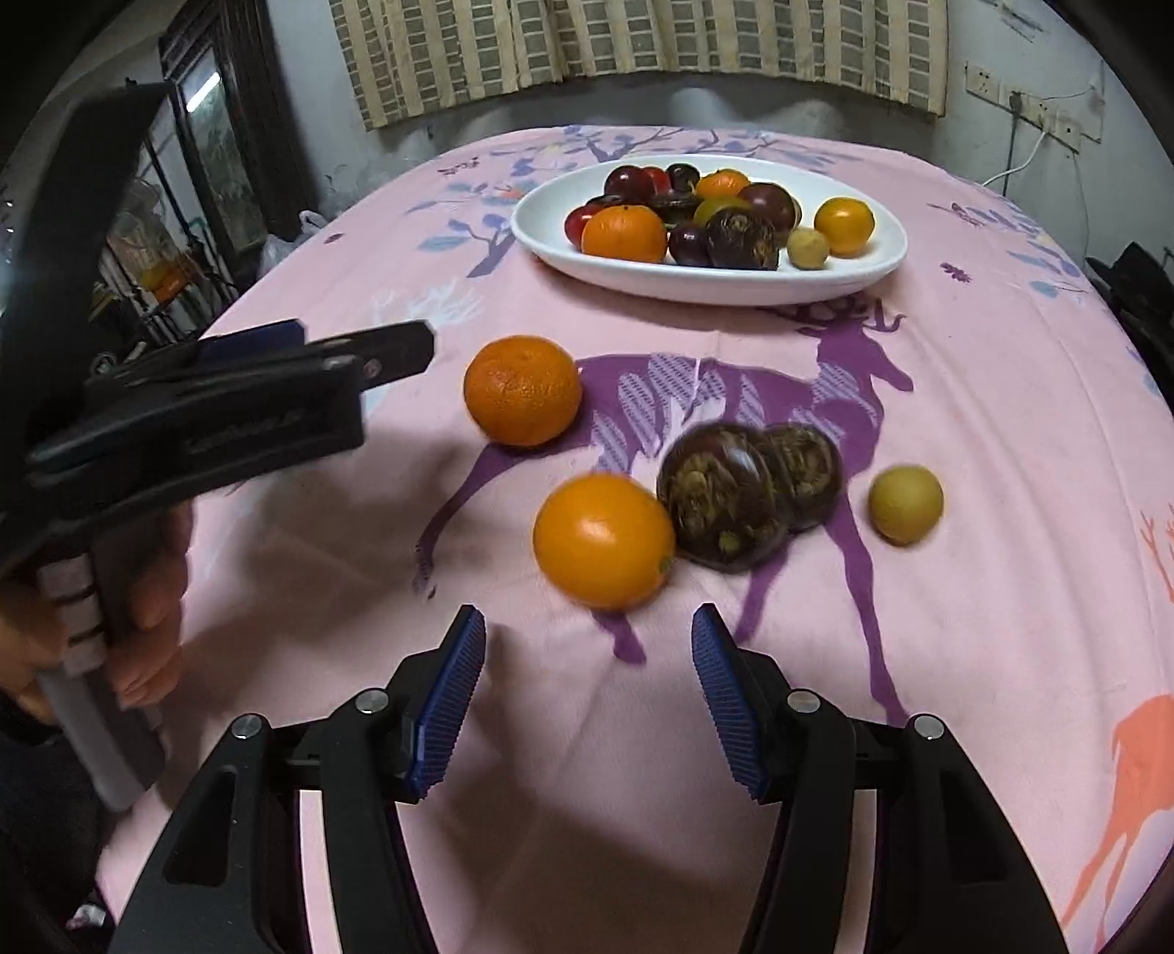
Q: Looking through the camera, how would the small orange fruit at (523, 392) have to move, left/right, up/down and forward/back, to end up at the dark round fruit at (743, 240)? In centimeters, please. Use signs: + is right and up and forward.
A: [9.5, 8.5, 2.7]
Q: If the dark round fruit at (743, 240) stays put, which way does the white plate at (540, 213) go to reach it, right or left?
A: right
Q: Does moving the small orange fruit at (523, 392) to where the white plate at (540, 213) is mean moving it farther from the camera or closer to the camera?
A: farther
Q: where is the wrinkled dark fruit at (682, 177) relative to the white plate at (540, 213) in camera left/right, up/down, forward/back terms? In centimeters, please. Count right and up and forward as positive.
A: [10.9, 6.0, 2.2]
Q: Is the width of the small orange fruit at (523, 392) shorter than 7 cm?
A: yes
